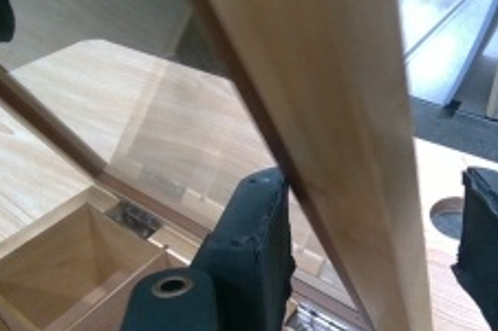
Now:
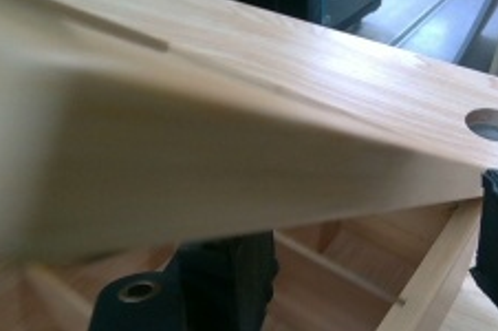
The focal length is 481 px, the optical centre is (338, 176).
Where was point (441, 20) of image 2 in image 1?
[442, 40]
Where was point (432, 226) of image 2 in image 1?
out of view
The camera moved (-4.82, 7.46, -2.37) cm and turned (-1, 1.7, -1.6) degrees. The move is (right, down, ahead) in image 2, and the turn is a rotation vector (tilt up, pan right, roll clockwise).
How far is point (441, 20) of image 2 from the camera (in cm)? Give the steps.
Match in image 1: (442, 40)
Lens distortion: small
Without the rotation = (442, 40) rotated by (1, -1.7, 1.6) degrees = (431, 35)
Disparity in y = 35 - 20 = 15 px
Pixels from centre = 35 - 176 = -141 px
Depth = (focal length · move down - pixels from centre · move ahead) / disparity = (481 · 7.46 - (-141) · (-2.37)) / 15 = (3588.26 - 334.17) / 15 = 3254.09 / 15 = 216.9 cm
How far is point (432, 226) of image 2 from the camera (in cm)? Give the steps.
Match in image 1: out of view, so can't triangulate
Depth ≈ 24.6 cm
